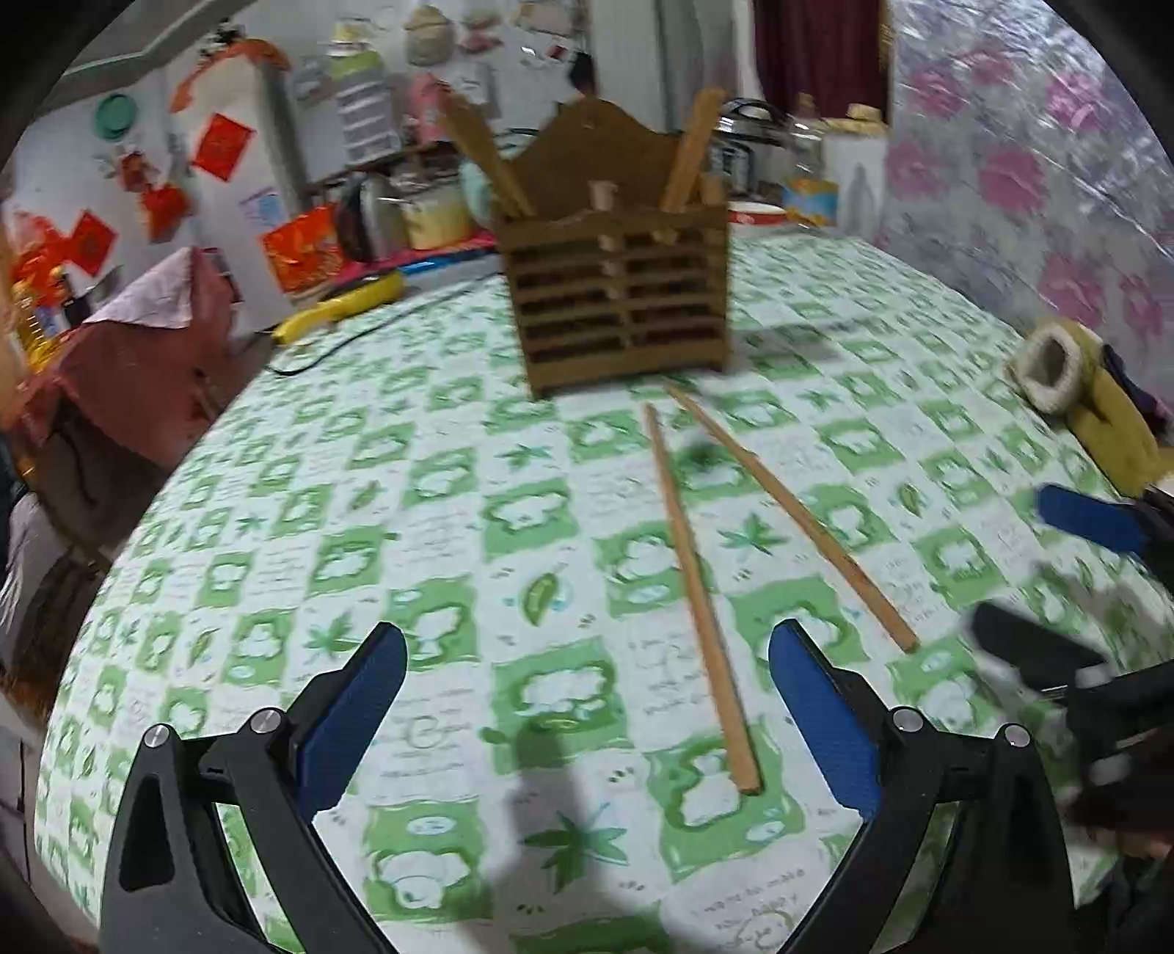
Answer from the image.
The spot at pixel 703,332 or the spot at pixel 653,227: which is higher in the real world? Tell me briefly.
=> It's the spot at pixel 653,227.
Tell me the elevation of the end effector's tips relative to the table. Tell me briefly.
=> I'd estimate 0.032 metres.
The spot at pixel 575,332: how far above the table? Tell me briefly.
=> Its height is 0.040 metres.
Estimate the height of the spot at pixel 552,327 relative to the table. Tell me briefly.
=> Its height is 0.044 metres.
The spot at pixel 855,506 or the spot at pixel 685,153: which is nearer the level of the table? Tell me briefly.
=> It's the spot at pixel 855,506.
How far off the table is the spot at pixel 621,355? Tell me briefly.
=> It's 0.019 metres up.
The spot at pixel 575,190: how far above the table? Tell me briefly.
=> It's 0.126 metres up.
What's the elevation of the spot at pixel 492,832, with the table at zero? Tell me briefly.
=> It's 0.000 metres up.
